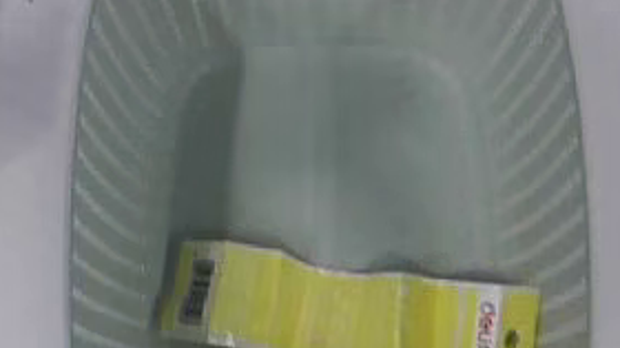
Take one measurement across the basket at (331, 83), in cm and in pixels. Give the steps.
True size ≈ 16.0 cm
Opposite edges: (71, 207), (585, 207)
Size in the image = 585 - 71 = 514 px
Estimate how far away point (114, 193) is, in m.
0.377
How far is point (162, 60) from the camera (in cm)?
40.9
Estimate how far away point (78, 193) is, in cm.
33.7
